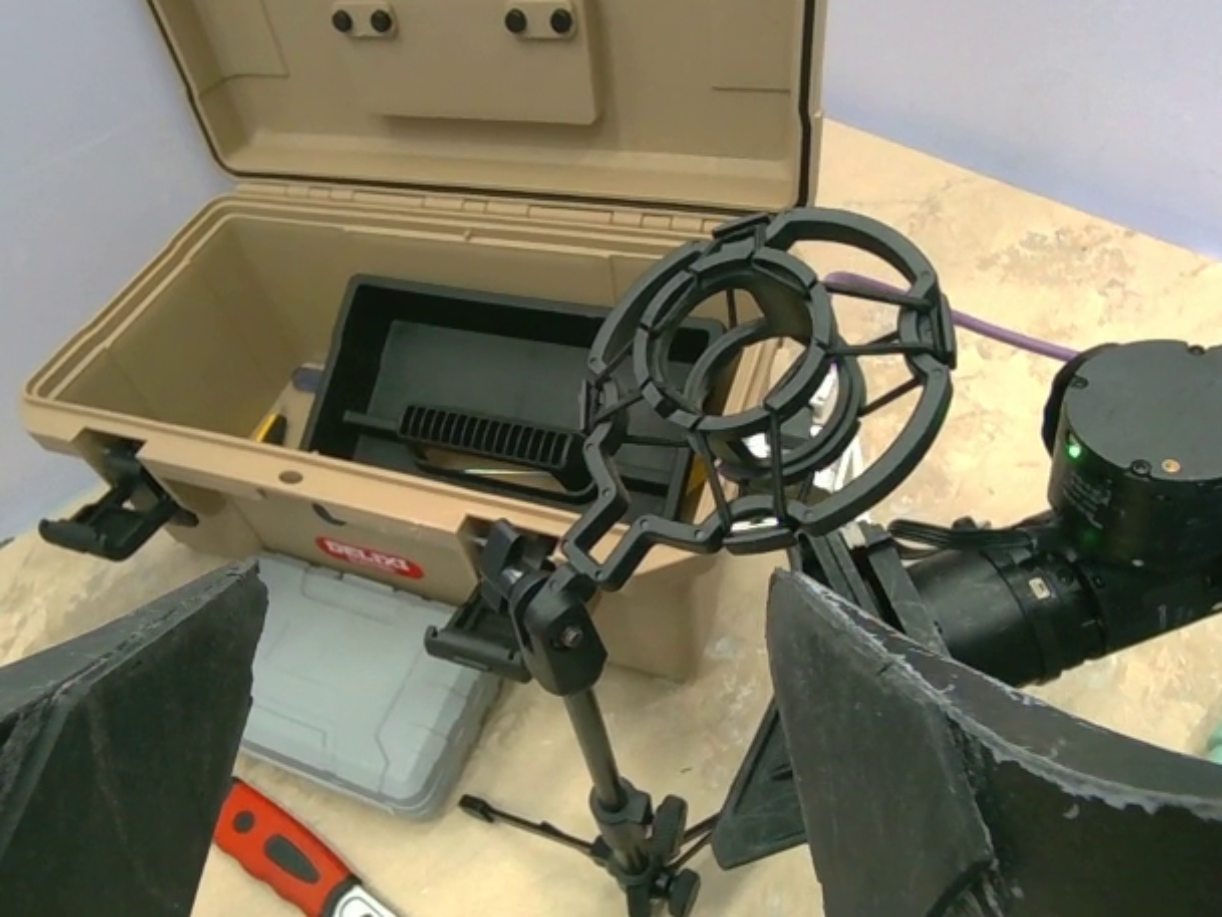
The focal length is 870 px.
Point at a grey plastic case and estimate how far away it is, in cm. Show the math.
Position in the image: (370, 711)
Endpoints: (326, 783), (390, 588)
Size in the image = sqrt((390 - 326)**2 + (783 - 588)**2) = 205 px
True size ~ 12.0 cm
Depth = focal length * true size / size in the image = 870 * 12.0 / 205 = 50.9 cm
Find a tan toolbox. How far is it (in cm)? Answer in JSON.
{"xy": [494, 119], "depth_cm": 57.0}
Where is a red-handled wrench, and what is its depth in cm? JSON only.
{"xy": [285, 857], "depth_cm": 47.8}
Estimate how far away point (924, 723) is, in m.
0.085
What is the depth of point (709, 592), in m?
0.490
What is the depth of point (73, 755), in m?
0.088
